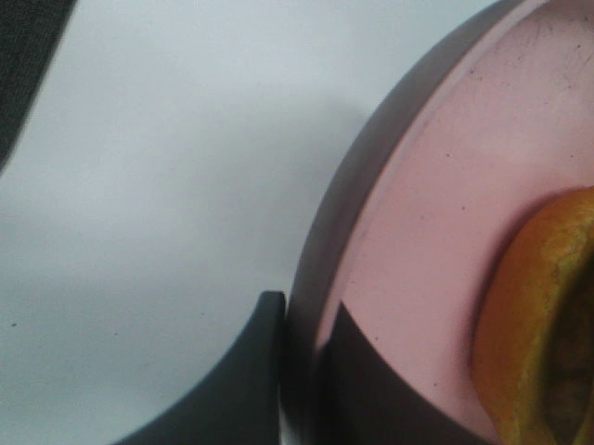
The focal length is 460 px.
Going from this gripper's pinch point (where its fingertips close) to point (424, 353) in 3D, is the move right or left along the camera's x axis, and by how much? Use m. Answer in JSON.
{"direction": "right", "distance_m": 0.038}

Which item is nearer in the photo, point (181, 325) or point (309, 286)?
point (309, 286)

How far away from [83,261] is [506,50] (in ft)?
0.63

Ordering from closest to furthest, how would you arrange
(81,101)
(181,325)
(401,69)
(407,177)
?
(407,177)
(81,101)
(181,325)
(401,69)

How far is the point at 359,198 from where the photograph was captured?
0.288ft

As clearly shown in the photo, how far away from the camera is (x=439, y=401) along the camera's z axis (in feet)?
0.47

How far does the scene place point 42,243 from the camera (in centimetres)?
20.6

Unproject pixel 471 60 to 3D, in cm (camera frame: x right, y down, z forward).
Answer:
(3.3, -2.8, 8.9)

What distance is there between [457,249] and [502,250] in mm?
20

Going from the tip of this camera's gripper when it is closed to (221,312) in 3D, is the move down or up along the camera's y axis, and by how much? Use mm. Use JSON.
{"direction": "down", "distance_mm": 29}

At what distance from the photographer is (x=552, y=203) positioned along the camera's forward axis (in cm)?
14.8

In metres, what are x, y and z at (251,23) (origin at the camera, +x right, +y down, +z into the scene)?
(-0.023, -0.093, 0.238)

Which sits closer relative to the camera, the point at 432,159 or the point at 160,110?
the point at 432,159

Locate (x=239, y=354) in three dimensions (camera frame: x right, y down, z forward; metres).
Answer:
(-0.011, 0.028, 0.087)

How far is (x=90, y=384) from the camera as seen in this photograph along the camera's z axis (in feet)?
0.74

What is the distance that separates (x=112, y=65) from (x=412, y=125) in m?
0.17

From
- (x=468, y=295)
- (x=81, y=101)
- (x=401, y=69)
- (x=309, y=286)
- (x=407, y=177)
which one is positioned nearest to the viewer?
(x=309, y=286)

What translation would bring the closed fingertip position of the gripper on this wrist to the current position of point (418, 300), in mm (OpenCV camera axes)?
(35, -4, 14)

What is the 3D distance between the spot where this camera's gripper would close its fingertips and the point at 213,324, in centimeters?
15.0

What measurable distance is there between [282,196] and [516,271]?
14.9 centimetres

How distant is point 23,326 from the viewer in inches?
8.18

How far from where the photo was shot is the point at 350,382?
7.7cm

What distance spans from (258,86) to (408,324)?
0.16 metres

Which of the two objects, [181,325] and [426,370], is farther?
[181,325]

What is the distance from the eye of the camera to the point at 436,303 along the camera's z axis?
139 mm

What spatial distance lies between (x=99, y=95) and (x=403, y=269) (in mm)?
156

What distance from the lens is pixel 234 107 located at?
242 millimetres
